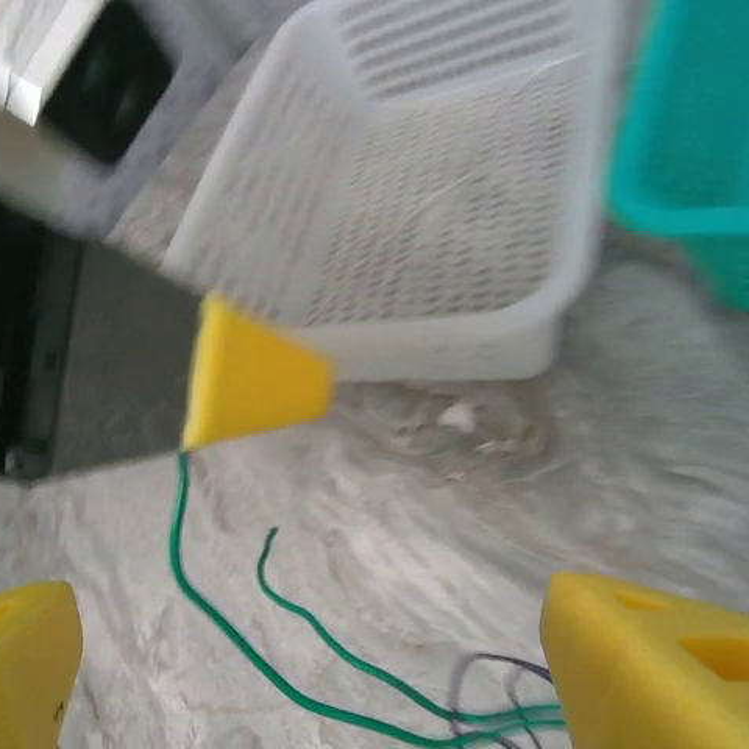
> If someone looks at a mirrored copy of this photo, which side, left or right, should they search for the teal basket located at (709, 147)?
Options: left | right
left
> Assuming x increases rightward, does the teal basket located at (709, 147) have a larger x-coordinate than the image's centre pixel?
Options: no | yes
yes
